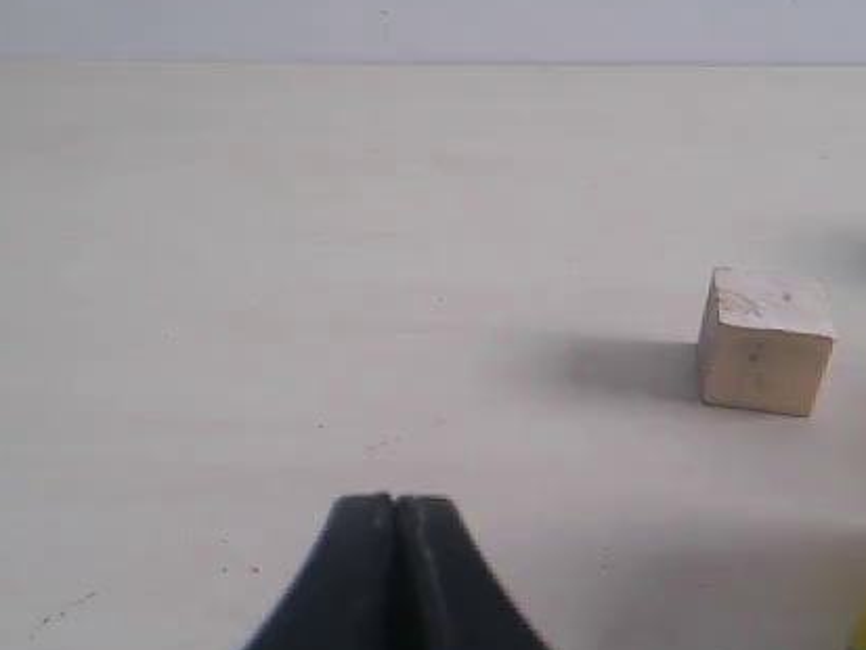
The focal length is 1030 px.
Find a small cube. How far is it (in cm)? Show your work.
Pixel: (766, 338)
Edges: (757, 410), (775, 273)
Size in the image = √((775 − 757)² + (410 − 273)²) = 138 px
Physical size ≈ 5.3 cm
Distance from the camera = focal length × physical size ÷ size in the image = 1030 × 5.3 ÷ 138 = 39.6 cm
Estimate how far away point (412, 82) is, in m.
0.640
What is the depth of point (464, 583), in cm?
9.4
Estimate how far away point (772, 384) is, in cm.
38.5
